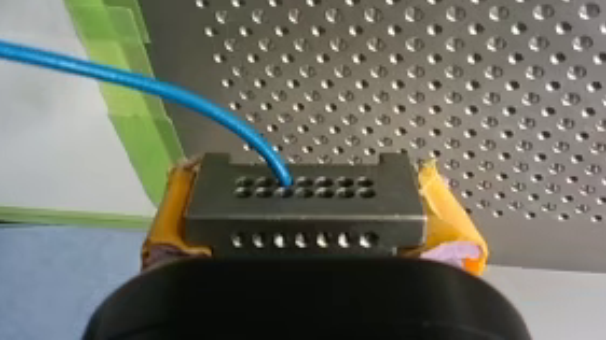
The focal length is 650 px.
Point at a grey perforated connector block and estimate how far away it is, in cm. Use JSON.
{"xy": [348, 211], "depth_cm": 11.1}
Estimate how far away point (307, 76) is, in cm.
37.1
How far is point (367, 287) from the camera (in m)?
0.080
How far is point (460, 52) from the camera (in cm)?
33.9
